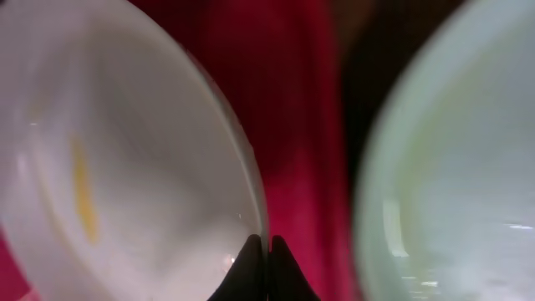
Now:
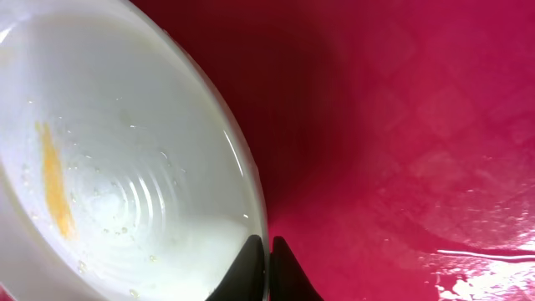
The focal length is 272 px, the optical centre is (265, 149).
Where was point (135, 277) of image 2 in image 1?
out of view
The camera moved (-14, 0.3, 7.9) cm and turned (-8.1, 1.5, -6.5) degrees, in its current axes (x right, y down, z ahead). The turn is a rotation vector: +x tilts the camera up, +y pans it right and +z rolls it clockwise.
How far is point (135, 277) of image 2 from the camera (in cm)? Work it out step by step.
In image 1: out of view, so can't triangulate
Depth ≈ 13.7 cm
